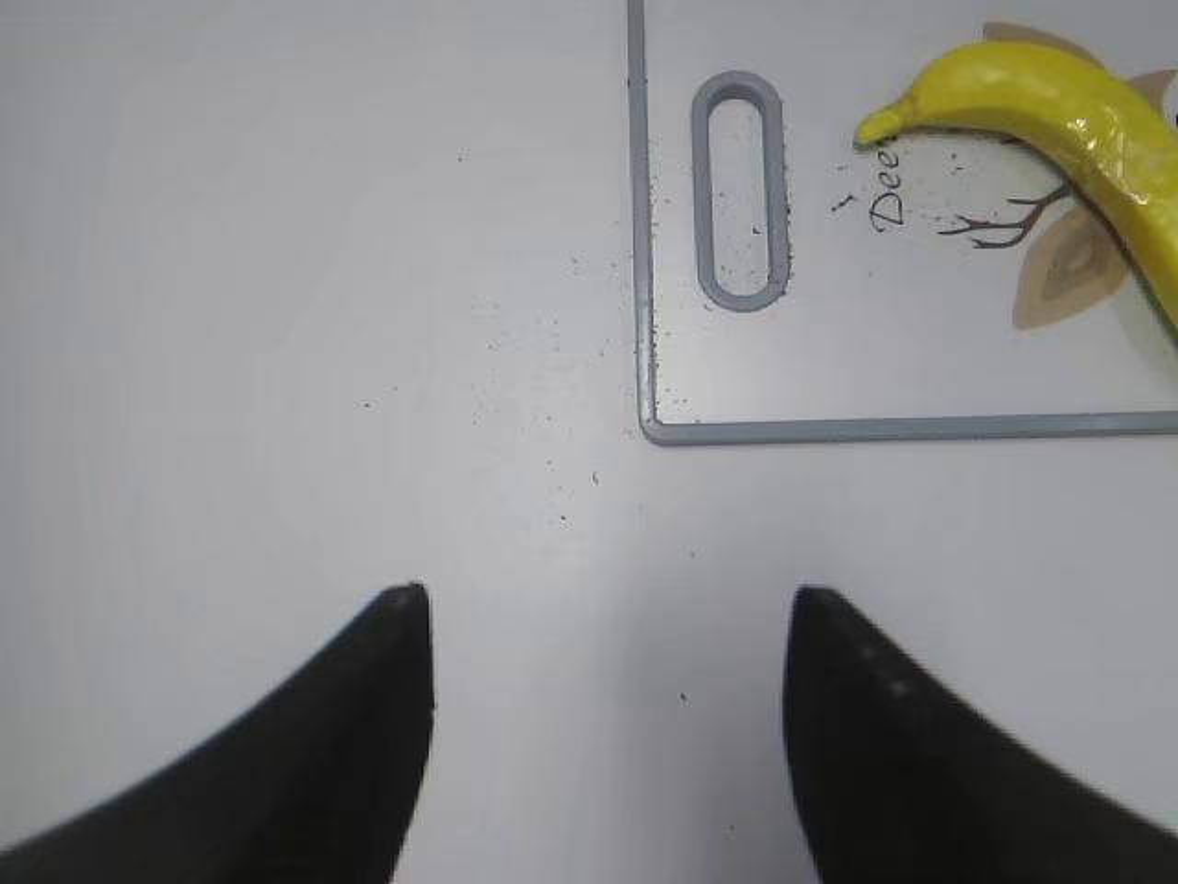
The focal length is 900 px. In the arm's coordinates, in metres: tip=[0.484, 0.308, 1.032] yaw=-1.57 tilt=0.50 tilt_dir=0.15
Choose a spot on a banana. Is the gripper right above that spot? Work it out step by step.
Banana: at (1044, 96)
Going straight down, the gripper lands at: (651, 577)
Error right in the picture ≈ 0.157 m
Error up in the picture ≈ 0.193 m
Picture right, in the arm's axes = (cos(yaw), sin(yaw)) = (cos(-1.57), sin(-1.57)) = (0.001, -1.000)
Picture up, in the arm's axes = (-sin(yaw), cos(yaw)) = (1.000, 0.001)
Move = error right × picture right + error up × picture up = 0.157 × (0.001, -1.000) + 0.193 × (1.000, 0.001) = (0.193, -0.157) m
New position = tip + move = (0.484, 0.308) + (0.193, -0.157) = (0.677, 0.151) m
Distance to move = √(0.193² + (-0.157)²) = 0.249 m
Lined up (within 0.02 m)? 0.249 ≥ 0.02, so no
